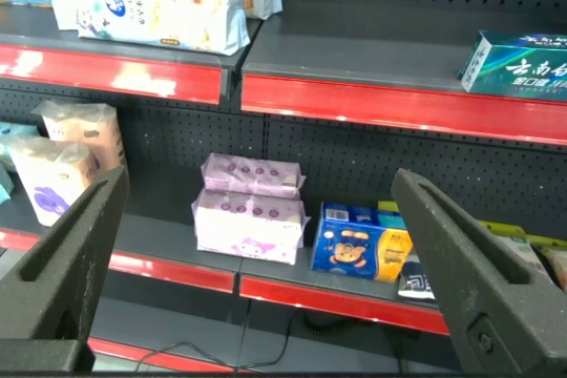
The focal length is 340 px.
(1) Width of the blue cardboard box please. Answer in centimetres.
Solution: 16.3
